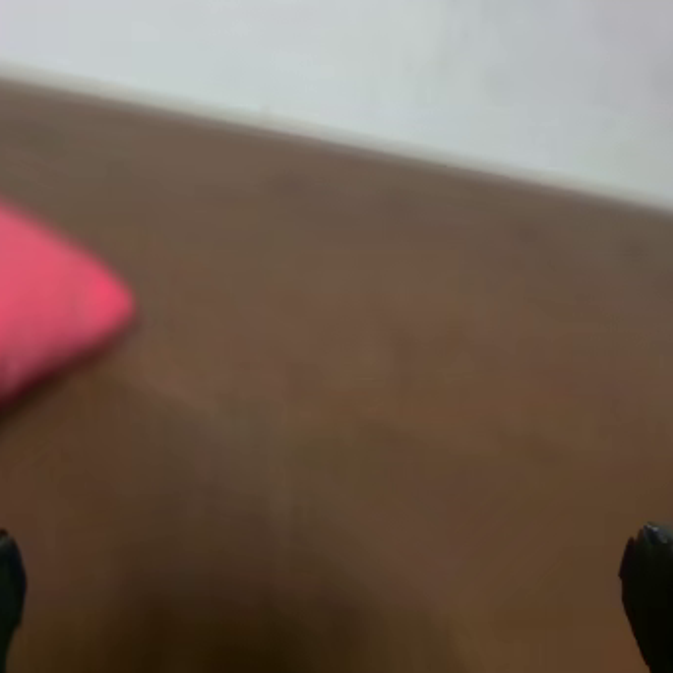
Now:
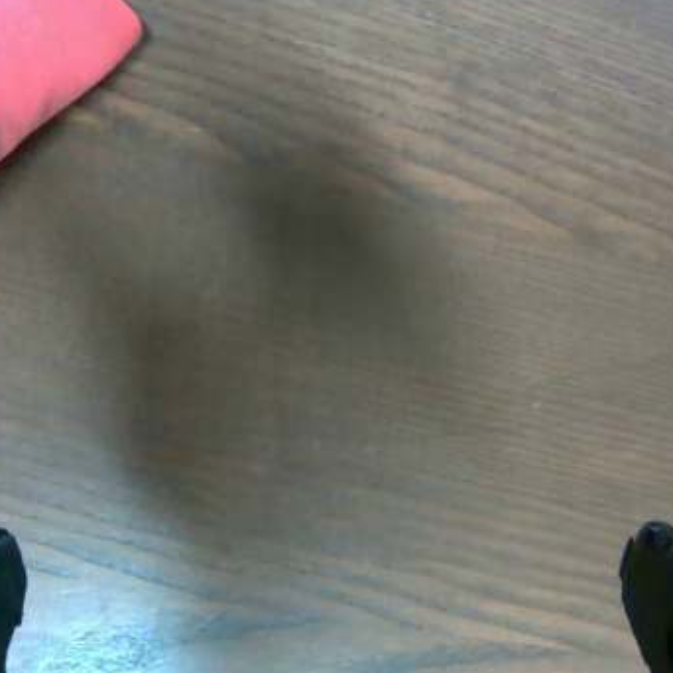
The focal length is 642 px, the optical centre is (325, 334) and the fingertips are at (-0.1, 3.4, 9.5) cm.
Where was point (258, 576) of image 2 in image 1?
out of view
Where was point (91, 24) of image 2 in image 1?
[97, 296]
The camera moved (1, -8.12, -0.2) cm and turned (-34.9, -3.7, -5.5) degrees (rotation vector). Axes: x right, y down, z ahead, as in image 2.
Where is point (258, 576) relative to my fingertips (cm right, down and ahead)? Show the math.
Same point in image 1: out of view, so can't triangulate
Depth ≈ 24.4 cm
Right of the camera = (x - centre x) · depth / focal length = (258 - 325) · 24.4 / 642 = -2.5 cm
Down from the camera = (y - centre y) · depth / focal length = (576 - 334) · 24.4 / 642 = 9.2 cm
From the fingertips = (right, down, depth) - fingertips = (-2.5, 9.2, 24.4) - (-0.1, 3.4, 9.5) = (-2.4, 5.8, 14.9) cm
Is that point where the fingertips would close? no
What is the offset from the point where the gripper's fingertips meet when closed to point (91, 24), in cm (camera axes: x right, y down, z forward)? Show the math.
Same point in image 1: (97, 296)
Lens distortion: small
Corrected for the turn = (97, 296) rotated by (34.9, 3.7, 5.5) degrees = (115, -194)
Parallax in y = -194 - 24 = -218 px
Pixels from centre = -194 - 334 = -528 px
Depth = (focal length · move down - pixels from centre · move ahead) / parallax = (642 · (-8.12) - (-528) · (-0.2)) / (-218) = (-5213.04 - 105.6) / (-218) = -5318.64 / (-218) = 24.4 cm
Right of the camera ≈ -9.0 cm
Down from the camera ≈ -11.9 cm
From the fingertips = (right, down, depth) - fingertips = (-9.0, -11.9, 24.4) - (-0.1, 3.4, 9.5) = (-8.9, -15.3, 14.9) cm
Is that point where the fingertips would close? no
